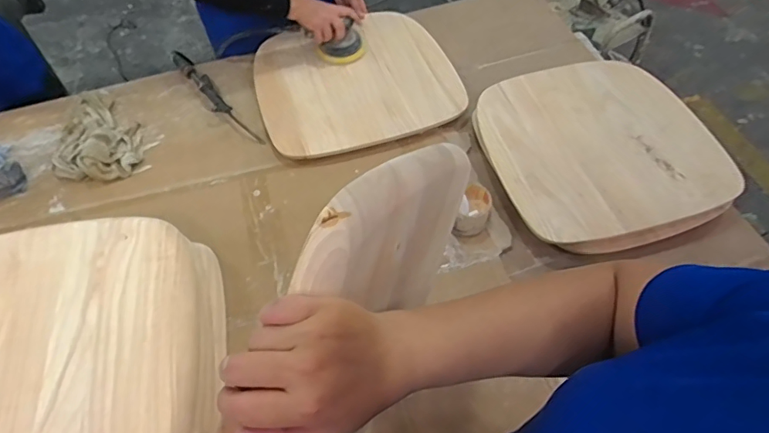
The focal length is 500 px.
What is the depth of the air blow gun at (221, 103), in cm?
110.3
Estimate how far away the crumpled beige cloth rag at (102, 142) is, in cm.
104.9
